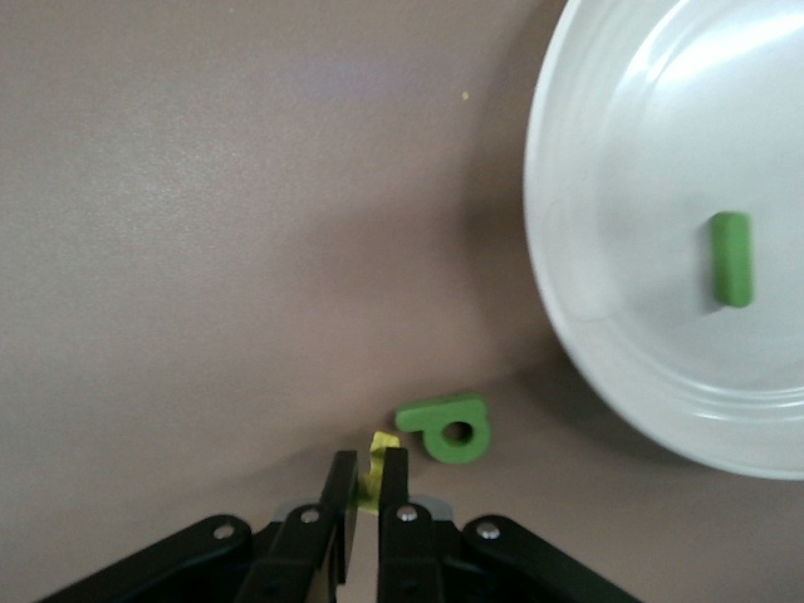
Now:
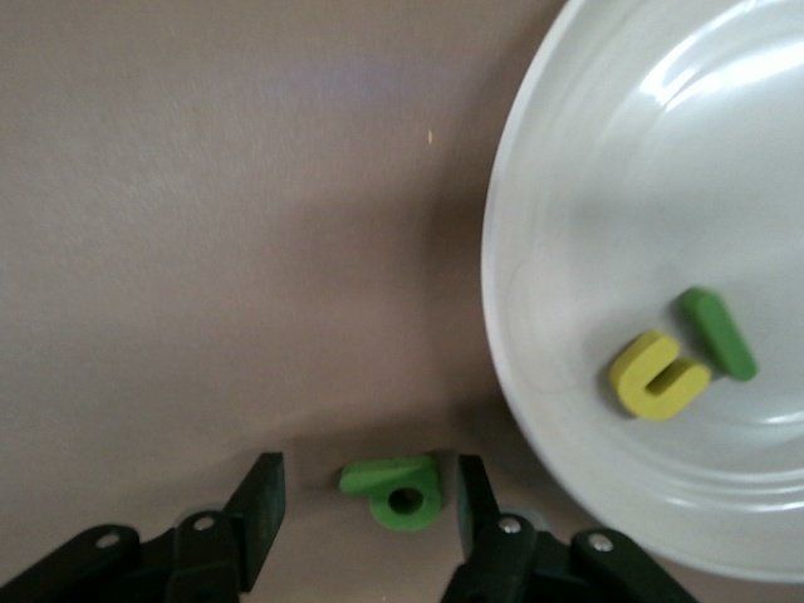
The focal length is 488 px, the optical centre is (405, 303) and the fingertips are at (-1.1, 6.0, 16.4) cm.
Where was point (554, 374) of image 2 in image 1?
[593, 310]
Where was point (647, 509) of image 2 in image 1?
[678, 422]
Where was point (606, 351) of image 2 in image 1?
[636, 290]
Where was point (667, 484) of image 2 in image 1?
[693, 402]
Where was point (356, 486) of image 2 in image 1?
[410, 423]
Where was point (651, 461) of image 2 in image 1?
[678, 384]
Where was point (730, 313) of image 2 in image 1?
[750, 235]
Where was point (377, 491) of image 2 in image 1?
[430, 426]
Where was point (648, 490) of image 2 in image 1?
[678, 407]
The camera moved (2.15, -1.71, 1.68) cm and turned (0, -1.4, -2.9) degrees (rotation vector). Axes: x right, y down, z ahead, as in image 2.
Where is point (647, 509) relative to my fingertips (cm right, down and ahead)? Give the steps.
Match in image 1: (678, 422)
Lens distortion: small
With the camera's turn undone = (678, 422) rotated by (0, 1.4, 2.9) degrees = (687, 438)
Disparity in y = 438 − 509 = -71 px
Pixels from centre = 438 − 303 = 135 px
Depth = (focal length × move down − pixels from centre × move ahead) / disparity = (488 × (-1.71) − 135 × 1.68) / (-71) = (-834.48 − 226.8) / (-71) = -1061.28 / (-71) = 14.9 cm
Right of the camera ≈ 7.5 cm
Down from the camera ≈ 6.4 cm
Offset = (right, down, depth) − fingertips = (7.5, 6.4, 14.9) − (-1.1, 6.0, 16.4) = (8.6, 0.4, -1.5) cm
Between the fingers? no
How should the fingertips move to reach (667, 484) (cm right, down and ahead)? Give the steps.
Match in image 1: (693, 402)
Lens distortion: small
With the camera's turn undone = (693, 402) rotated by (0, 1.4, 2.9) degrees = (704, 418)
Disparity in y = 418 − 484 = -66 px
Pixels from centre = 418 − 303 = 115 px
Depth = (focal length × move down − pixels from centre × move ahead) / disparity = (488 × (-1.71) − 115 × 1.68) / (-66) = (-834.48 − 193.2) / (-66) = -1027.68 / (-66) = 15.6 cm
Right of the camera ≈ 8.5 cm
Down from the camera ≈ 5.9 cm
Offset = (right, down, depth) − fingertips = (8.5, 5.9, 15.6) − (-1.1, 6.0, 16.4) = (9.6, -0.1, -0.8) cm
Between the fingers? no
